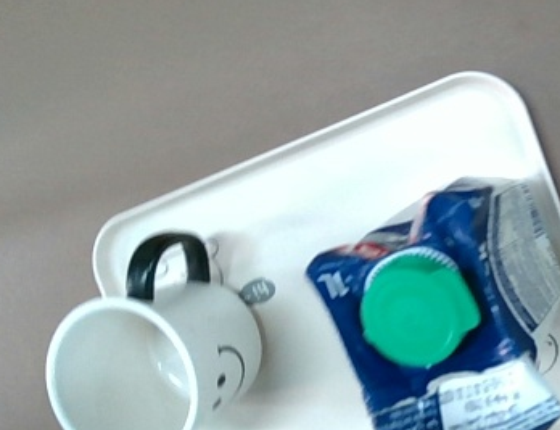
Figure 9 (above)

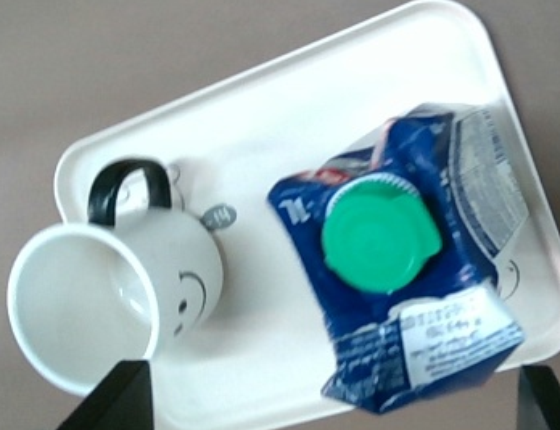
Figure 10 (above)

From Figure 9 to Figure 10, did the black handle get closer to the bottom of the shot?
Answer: no
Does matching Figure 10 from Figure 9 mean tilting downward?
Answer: yes
